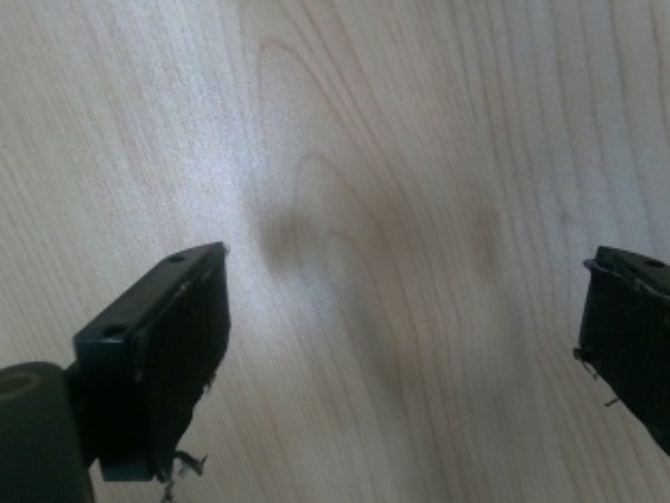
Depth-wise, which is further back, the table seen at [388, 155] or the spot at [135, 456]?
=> the table seen at [388, 155]
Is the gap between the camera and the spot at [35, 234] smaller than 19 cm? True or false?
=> true
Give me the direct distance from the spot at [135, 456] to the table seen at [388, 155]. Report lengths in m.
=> ~0.088 m
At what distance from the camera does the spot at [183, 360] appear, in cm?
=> ~7.7 cm
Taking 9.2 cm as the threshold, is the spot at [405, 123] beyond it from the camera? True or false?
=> true
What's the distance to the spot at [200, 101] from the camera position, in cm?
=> ~12.3 cm
